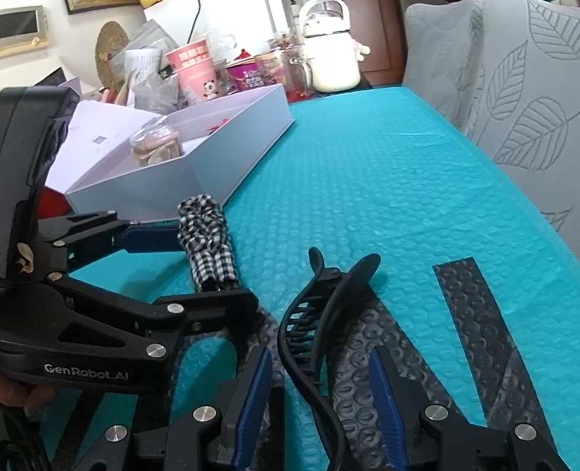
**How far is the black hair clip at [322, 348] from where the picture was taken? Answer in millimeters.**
122

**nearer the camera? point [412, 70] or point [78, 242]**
point [78, 242]

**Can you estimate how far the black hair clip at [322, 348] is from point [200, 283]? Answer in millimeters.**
73

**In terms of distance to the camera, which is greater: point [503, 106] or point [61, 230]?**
point [503, 106]

